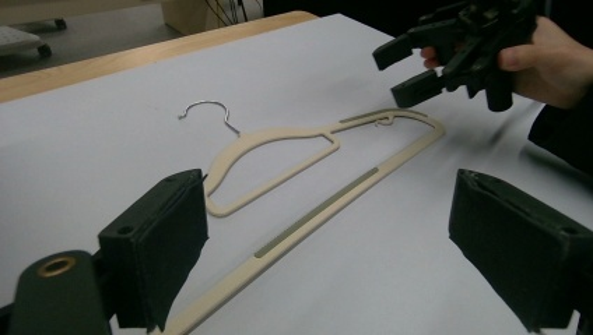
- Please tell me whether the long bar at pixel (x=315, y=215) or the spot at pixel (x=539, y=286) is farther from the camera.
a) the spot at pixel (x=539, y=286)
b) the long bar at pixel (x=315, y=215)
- b)
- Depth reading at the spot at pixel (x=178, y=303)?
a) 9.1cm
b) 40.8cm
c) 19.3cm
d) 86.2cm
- c)
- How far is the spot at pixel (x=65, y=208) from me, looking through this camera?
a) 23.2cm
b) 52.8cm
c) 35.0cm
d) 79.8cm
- a)
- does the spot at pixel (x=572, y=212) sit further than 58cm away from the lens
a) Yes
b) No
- b)
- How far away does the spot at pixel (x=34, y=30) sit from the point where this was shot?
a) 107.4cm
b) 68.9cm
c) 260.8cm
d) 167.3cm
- d)
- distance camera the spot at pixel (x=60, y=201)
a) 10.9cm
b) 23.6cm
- b)
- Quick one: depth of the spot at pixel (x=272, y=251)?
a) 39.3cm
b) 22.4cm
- b)
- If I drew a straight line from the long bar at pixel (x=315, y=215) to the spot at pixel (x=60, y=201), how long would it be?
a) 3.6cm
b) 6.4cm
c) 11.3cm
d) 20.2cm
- d)
